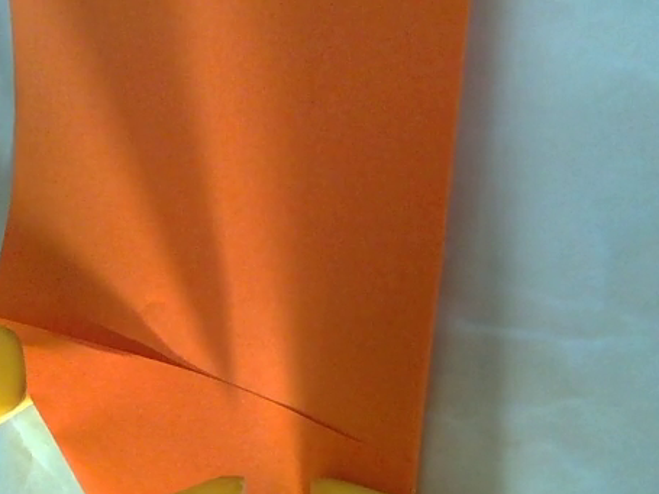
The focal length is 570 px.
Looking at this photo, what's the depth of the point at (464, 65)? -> Looks like 7.5cm.
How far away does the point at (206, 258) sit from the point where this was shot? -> 9.7cm, roughly.
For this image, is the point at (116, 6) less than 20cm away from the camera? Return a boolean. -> true
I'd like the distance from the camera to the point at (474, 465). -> Depth: 7.8cm.
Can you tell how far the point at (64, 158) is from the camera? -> About 11.4cm from the camera.
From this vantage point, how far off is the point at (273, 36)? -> Estimated at 8.8cm.
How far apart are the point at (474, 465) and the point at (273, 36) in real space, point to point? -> approx 6.9cm
